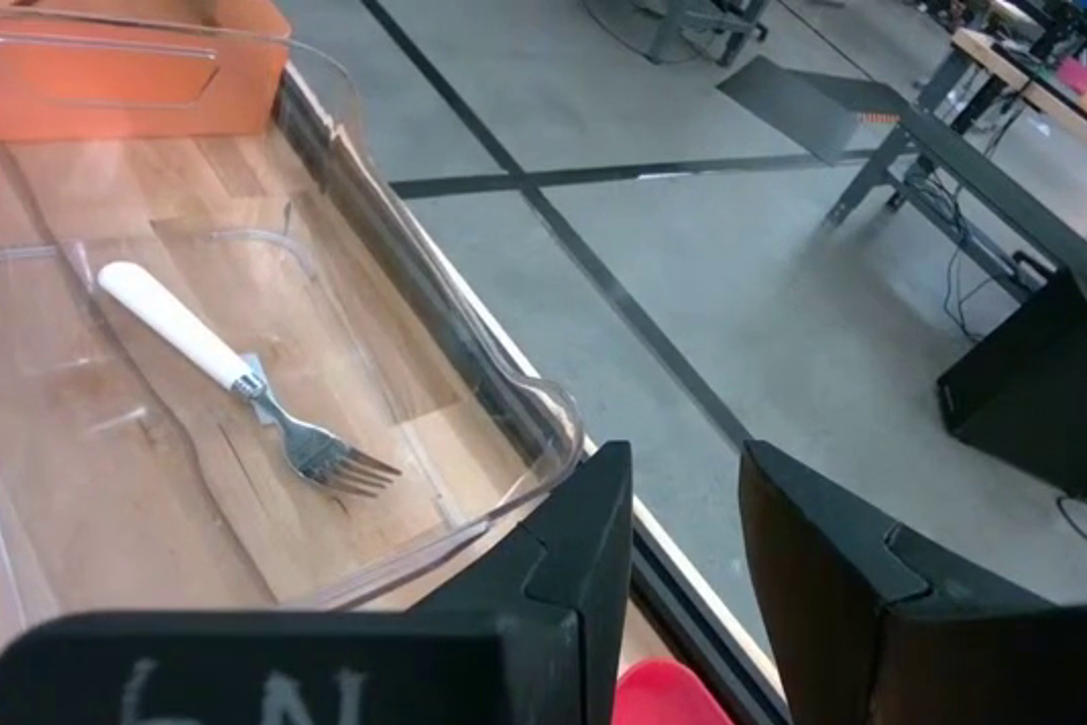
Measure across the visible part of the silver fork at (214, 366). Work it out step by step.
Physical span ≈ 16.0 cm
Endpoints: (98, 274), (375, 494)
Apparent span = sqrt((375 - 98)^2 + (494 - 274)^2) = 354 px
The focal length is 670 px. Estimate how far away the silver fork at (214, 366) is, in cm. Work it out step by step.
Distance = focal length * physical span / apparent span = 670 * 16.0 / 354 = 30.3 cm
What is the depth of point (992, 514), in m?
1.901
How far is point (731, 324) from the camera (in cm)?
195.4
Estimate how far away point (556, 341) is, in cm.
159.2
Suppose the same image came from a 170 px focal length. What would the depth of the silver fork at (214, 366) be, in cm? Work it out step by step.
Distance = focal length * physical span / apparent span = 170 * 16.0 / 354 = 7.7 cm
